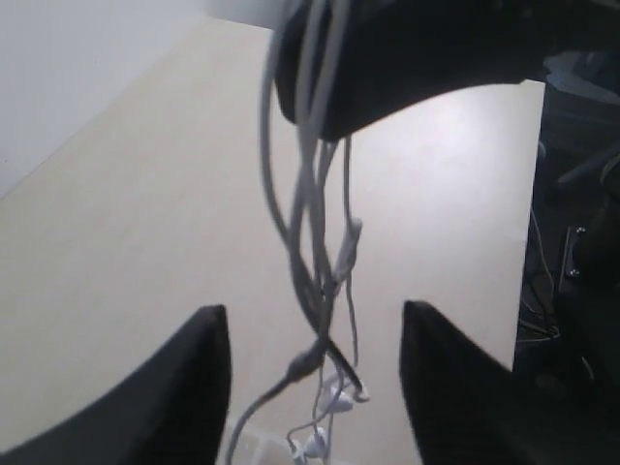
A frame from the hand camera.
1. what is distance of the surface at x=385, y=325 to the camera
Estimated at 54.3 centimeters.
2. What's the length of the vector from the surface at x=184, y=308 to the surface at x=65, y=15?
Straight line: 46.3 centimeters.
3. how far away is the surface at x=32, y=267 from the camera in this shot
Its depth is about 60.3 centimeters.
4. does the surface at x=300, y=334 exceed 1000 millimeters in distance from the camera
no
